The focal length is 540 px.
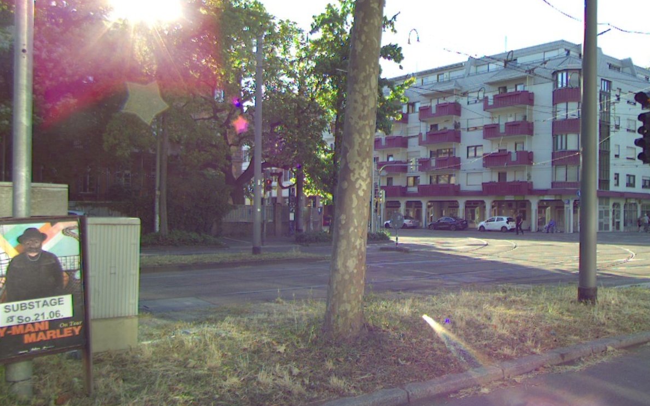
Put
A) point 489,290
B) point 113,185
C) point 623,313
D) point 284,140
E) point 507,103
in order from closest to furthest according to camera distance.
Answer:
point 623,313
point 489,290
point 284,140
point 113,185
point 507,103

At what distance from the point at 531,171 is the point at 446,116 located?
11702mm

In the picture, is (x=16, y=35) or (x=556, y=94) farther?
(x=556, y=94)

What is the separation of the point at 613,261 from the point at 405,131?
4805 centimetres

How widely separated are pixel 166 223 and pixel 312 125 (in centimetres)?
889

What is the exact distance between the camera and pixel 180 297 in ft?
30.1

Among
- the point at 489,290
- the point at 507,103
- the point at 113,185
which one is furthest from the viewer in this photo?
the point at 507,103

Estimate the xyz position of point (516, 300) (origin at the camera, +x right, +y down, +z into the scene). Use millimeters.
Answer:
(2699, 1319, 7536)

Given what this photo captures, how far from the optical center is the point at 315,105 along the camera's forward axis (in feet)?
92.0

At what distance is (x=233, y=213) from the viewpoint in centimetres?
3028

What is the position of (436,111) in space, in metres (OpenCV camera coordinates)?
(12.09, -9.52, 58.25)

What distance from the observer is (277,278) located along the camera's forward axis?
11853mm

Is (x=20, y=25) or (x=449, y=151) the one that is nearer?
(x=20, y=25)

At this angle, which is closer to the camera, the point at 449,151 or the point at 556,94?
the point at 556,94

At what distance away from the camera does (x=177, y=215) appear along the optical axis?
28041mm

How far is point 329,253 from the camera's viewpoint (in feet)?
17.0

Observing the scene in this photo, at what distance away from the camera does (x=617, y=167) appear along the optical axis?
54.8 meters

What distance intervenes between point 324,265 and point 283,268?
28.8ft

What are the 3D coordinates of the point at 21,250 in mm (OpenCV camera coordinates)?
(-1943, 290, 3514)

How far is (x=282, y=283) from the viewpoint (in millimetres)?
11121

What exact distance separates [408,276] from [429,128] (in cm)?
4794

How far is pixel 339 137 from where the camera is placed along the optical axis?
17.3 feet

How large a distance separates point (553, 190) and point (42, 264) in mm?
51918
